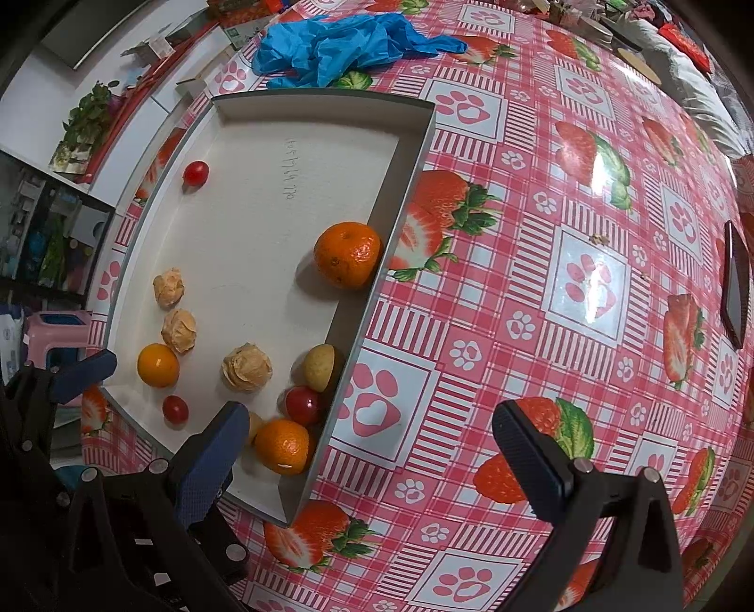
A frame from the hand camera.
Question: Should I advise someone starting from the smaller mandarin at pixel column 282, row 446 to search to the right in the image for the yellow-orange citrus?
Answer: no

Question: Assuming the lens faces south, is the yellow-orange citrus west or east of the large mandarin at pixel column 347, row 254?
Answer: east

Question: To find the shallow white tray at pixel column 245, row 123 in a copy of this photo rotated 180 degrees, should you look on the right or left?
Answer: right

